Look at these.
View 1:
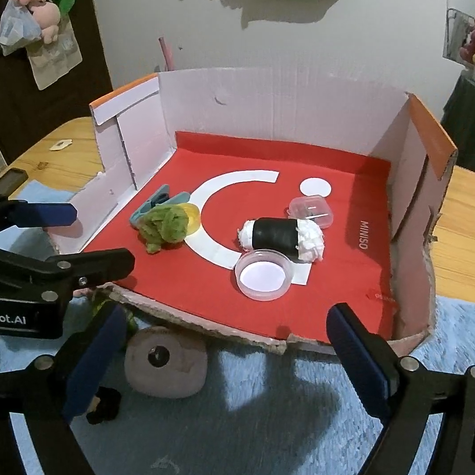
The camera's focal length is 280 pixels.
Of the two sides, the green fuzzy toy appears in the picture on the left.
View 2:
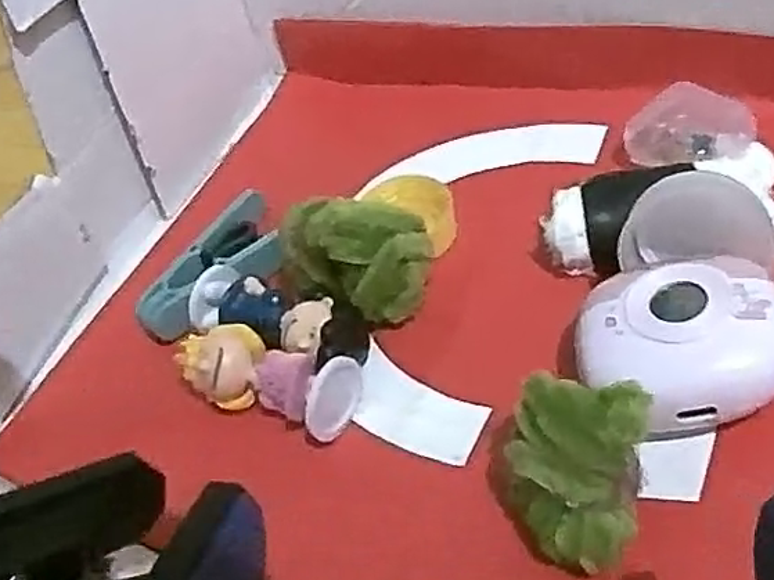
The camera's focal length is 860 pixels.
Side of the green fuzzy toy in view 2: right.
